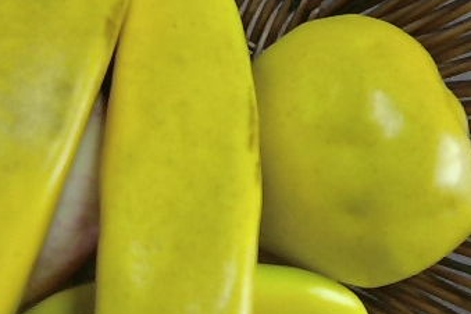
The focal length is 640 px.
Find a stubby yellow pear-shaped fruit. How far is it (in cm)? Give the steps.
Location: (374, 188)
Opposite edges: (366, 17), (377, 285)
Span in pixels = sqrt((377 - 366)^2 + (285 - 17)^2) = 268 px
Actual span ≈ 7.2 cm
Distance from the camera = focal length * actual span / span in pixels = 640 * 7.2 / 268 = 17.2 cm
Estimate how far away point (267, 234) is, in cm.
17.3
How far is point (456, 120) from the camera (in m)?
0.166
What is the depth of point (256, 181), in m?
0.140
